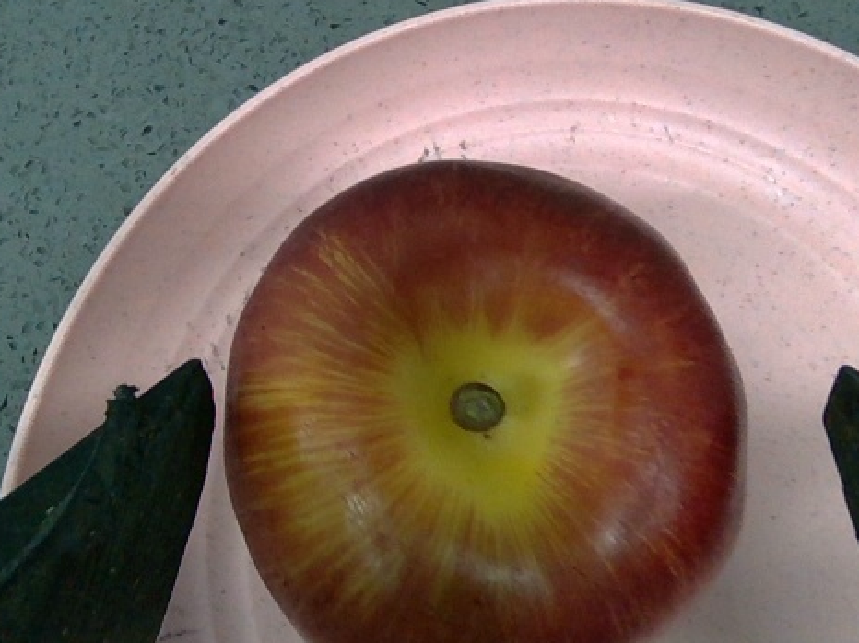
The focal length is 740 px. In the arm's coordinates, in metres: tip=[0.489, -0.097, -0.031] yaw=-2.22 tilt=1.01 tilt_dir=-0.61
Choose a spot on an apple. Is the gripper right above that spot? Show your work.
Apple: pixel (482, 524)
Spot straight below the gripper: (517, 390)
Gap right in the picture ≈ -0.005 m
Gap up in the picture ≈ -0.019 m
Picture right, in the arm's axes = (cos(yaw), sin(yaw)) = (cos(-2.22), sin(-2.22)) = (-0.605, -0.797)
Picture up, in the arm's axes = (-sin(yaw), cos(yaw)) = (0.797, -0.605)
Move = gap right × picture right + gap up × picture up = -0.005 × (-0.605, -0.797) + (-0.019) × (0.797, -0.605) = (-0.012, 0.015) m
Target = tip + move = (0.489, -0.097) + (-0.012, 0.015) = (0.477, -0.082) m
Distance to move = √((-0.012)² + 0.015²) = 0.019 m
Lined up (within 0.02 m)? 0.019 < 0.02, so yes
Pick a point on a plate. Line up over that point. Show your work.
Plate: pixel (740, 155)
Spot straight below the gripper: (517, 390)
Gap right in the picture ≈ 0.055 m
Gap up in the picture ≈ 0.070 m
Picture right, in the arm's axes = (cos(yaw), sin(yaw)) = (cos(-2.22), sin(-2.22)) = (-0.605, -0.797)
Picture up, in the arm's axes = (-sin(yaw), cos(yaw)) = (0.797, -0.605)
Move = gap right × picture right + gap up × picture up = 0.055 × (-0.605, -0.797) + 0.070 × (0.797, -0.605) = (0.023, -0.086) m
Target = tip + move = (0.489, -0.097) + (0.023, -0.086) = (0.512, -0.183) m
Distance to move = √(0.023² + (-0.086)²) = 0.089 m
Lined up before the move (within 0.02 m)? 0.089 ≥ 0.02, so no
